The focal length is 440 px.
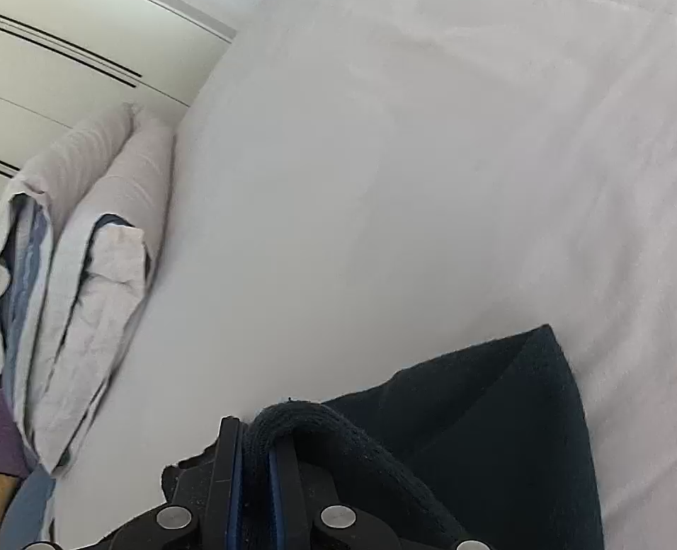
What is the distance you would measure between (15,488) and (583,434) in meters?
1.630

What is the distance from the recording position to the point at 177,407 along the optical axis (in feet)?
1.623

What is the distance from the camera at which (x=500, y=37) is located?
0.304 meters

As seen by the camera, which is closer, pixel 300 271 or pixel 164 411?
pixel 300 271

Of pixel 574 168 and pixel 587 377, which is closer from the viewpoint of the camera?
pixel 587 377

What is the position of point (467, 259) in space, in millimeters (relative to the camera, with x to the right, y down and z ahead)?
(79, -11, 261)

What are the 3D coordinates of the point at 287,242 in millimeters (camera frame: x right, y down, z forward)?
(-51, -33, 444)

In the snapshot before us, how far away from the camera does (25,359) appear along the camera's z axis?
733 millimetres

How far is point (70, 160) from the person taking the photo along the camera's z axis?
0.850 m

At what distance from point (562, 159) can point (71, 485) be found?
1.065m

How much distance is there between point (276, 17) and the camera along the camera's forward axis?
950 mm

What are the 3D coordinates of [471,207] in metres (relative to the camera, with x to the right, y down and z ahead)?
(0.086, -0.044, 0.273)

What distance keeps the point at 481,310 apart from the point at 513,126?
12.8cm

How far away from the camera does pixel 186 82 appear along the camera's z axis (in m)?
2.341

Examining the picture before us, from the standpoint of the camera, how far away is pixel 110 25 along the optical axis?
2.033m

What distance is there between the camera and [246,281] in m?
0.484

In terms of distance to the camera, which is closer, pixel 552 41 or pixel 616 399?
pixel 616 399

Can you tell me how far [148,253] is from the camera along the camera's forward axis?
0.746 metres

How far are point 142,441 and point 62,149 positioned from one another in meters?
0.734

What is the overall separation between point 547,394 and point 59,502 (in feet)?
3.789

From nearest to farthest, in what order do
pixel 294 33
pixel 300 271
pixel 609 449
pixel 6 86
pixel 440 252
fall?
pixel 609 449, pixel 440 252, pixel 300 271, pixel 294 33, pixel 6 86

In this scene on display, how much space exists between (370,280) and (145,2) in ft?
8.785

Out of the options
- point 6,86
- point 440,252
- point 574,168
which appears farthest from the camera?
point 6,86
